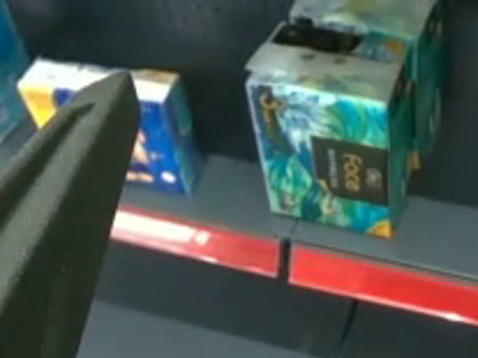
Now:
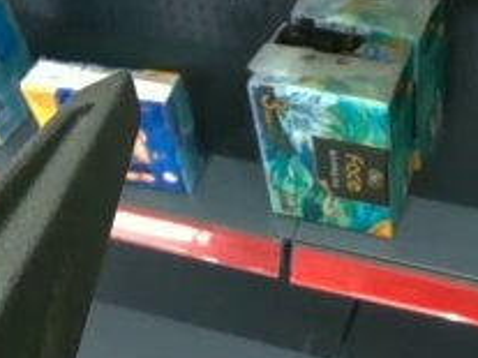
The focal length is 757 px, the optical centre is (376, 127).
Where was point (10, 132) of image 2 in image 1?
[7, 133]
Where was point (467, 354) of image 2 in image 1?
[466, 353]
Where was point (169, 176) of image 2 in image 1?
[168, 176]
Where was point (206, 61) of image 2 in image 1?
[204, 60]
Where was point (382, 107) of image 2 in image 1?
[380, 107]
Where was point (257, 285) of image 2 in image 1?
[255, 284]
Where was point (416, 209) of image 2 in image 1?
[415, 208]
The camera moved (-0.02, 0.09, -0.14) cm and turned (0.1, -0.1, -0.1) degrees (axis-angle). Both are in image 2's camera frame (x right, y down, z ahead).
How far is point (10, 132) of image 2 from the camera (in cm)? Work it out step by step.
Match in image 1: (7, 133)
Lens distortion: small
Without the rotation = (7, 133) rotated by (-0.1, 0.1, 0.1) degrees = (9, 134)
Disparity in y = 134 − 132 = 2 px, too small to triangulate
Depth by eye ≈ 84.8 cm
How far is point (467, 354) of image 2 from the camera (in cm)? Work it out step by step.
Match in image 1: (466, 353)
Lens distortion: small
Without the rotation = (466, 353) rotated by (-0.1, 0.1, 0.1) degrees = (467, 355)
Disparity in y = 355 − 354 = 1 px, too small to triangulate
Depth by eye ≈ 103.1 cm
